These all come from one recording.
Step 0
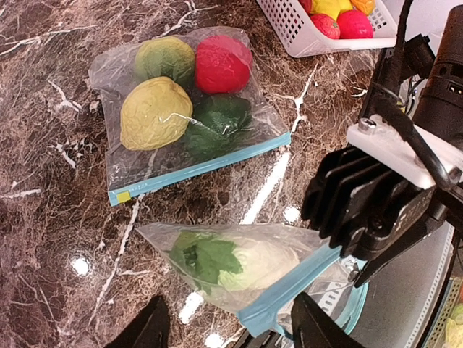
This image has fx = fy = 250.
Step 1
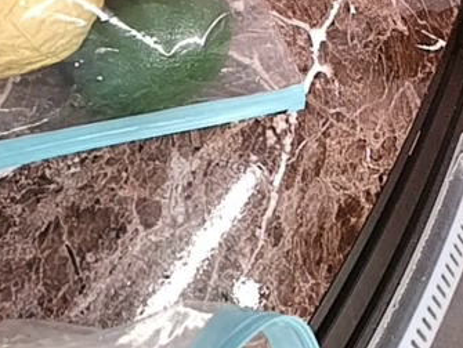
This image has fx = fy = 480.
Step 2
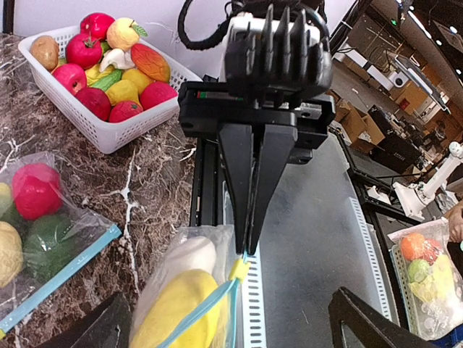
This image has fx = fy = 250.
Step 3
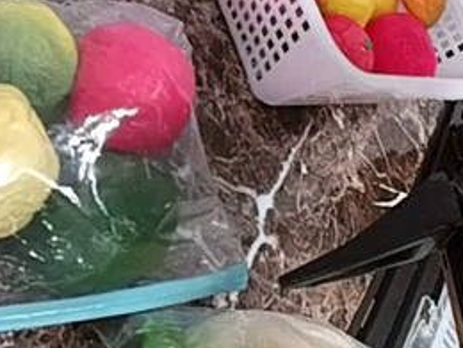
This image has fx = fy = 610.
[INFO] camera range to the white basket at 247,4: 17.0 inches
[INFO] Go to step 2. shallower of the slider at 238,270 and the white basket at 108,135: the slider
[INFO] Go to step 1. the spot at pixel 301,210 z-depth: 12.1 inches
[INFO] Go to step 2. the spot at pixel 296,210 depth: 20.4 inches
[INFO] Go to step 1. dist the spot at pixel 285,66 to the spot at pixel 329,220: 4.2 inches
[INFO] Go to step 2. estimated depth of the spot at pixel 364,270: 19.4 inches
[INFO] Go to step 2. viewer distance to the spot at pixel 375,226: 25.0 inches
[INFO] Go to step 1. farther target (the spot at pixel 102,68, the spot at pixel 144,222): the spot at pixel 144,222
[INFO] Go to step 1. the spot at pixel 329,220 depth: 12.5 inches
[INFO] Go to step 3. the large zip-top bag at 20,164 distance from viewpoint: 9.5 inches
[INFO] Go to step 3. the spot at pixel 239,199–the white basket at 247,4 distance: 5.5 inches
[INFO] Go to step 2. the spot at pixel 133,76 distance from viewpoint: 18.1 inches
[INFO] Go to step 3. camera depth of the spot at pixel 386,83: 15.3 inches
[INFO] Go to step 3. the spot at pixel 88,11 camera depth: 12.1 inches
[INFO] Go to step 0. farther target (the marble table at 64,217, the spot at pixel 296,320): the marble table at 64,217
